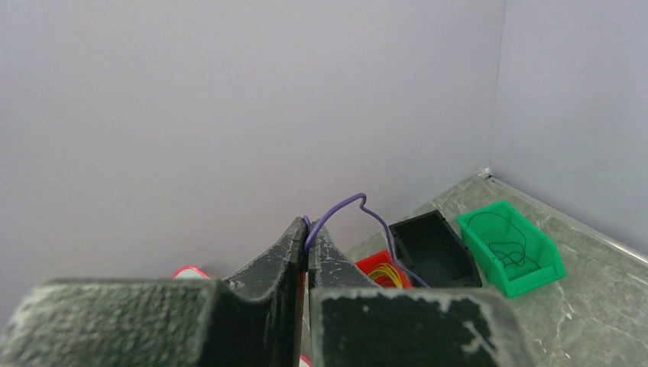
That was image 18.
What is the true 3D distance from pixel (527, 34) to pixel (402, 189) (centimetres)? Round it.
42 cm

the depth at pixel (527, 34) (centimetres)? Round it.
67 cm

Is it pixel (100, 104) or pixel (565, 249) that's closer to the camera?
pixel (100, 104)

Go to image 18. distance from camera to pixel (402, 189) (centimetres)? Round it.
81 cm

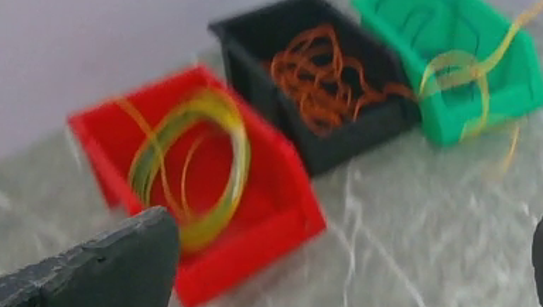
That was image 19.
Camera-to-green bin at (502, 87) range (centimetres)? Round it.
59 cm

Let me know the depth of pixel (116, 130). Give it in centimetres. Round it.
52 cm

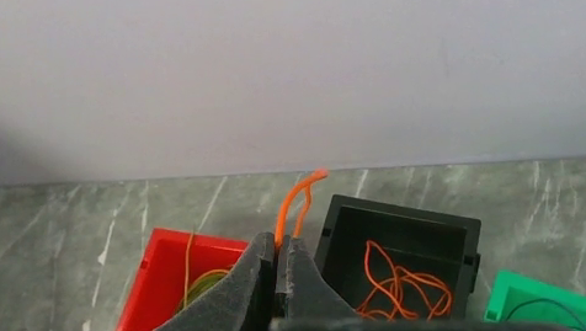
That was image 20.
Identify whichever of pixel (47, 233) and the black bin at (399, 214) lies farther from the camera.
pixel (47, 233)

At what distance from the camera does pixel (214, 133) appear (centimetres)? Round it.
52 cm

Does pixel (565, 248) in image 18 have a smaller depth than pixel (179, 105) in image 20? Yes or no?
no

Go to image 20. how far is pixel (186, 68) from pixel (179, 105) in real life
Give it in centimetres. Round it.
5 cm

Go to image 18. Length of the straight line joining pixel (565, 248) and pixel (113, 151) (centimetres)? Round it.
86 cm

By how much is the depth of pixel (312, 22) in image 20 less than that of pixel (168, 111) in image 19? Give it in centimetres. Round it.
15 cm

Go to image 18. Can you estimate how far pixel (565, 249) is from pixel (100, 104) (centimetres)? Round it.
88 cm

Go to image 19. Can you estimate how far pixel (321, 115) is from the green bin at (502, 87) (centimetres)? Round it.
19 cm

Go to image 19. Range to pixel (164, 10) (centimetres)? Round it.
65 cm

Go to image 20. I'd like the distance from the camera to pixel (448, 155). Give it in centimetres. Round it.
51 cm

